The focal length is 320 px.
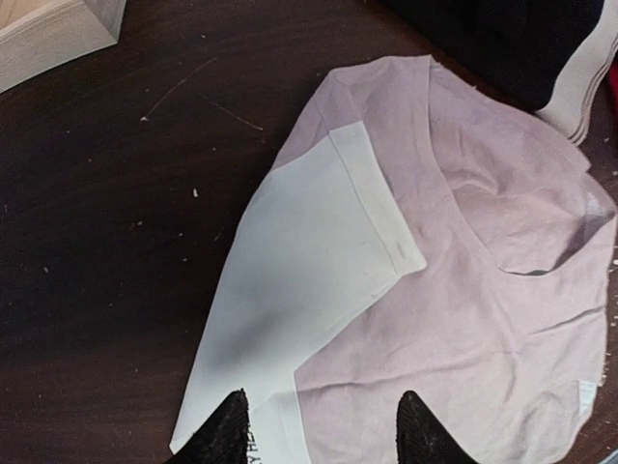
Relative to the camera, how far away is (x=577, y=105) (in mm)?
146

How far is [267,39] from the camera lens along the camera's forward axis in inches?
6.18

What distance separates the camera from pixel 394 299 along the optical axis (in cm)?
15.6

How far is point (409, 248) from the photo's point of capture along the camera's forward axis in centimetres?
15.5

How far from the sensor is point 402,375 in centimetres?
15.5

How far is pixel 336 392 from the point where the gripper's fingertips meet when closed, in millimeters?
65

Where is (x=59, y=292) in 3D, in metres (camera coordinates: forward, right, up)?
(0.147, -0.151, -0.030)

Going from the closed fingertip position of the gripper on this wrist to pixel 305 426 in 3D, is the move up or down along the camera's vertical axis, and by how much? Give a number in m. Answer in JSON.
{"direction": "down", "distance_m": 0.045}

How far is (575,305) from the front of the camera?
163 mm

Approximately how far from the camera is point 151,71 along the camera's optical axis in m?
0.153

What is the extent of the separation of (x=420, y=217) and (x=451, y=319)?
0.183ft

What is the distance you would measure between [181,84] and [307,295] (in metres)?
0.132

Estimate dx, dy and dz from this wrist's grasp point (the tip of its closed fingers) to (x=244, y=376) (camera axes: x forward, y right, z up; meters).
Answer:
(0.057, -0.038, -0.015)

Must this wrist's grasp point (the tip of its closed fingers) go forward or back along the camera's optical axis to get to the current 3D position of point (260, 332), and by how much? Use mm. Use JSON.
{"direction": "forward", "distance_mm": 59}

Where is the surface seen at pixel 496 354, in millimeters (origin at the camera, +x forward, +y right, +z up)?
(158, 102, -64)

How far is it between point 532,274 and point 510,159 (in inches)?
2.65

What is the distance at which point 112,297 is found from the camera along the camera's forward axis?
5.85 inches

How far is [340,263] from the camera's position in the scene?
155 mm

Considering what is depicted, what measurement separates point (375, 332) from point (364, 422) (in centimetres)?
5.2

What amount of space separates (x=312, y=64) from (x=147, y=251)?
5.18 inches

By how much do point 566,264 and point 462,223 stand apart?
84 millimetres

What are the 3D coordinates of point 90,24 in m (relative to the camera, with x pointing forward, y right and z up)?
(0.126, -0.131, 0.125)
